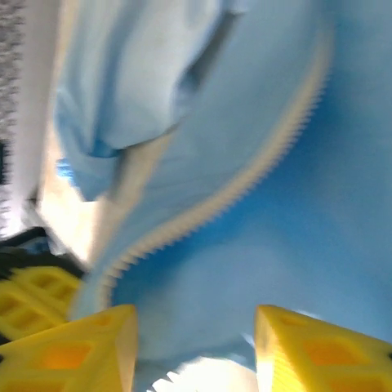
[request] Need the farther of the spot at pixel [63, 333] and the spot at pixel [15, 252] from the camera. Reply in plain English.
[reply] Farther: the spot at pixel [15, 252]
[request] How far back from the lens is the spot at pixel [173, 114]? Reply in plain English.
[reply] Roughly 29.4 cm.
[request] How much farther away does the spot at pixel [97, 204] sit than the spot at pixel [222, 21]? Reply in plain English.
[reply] Approximately 20.3 cm.
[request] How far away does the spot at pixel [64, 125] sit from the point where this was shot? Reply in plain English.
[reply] Close to 35.3 cm.
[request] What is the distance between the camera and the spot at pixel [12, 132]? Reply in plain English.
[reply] The camera is 61.5 cm from the spot at pixel [12, 132].
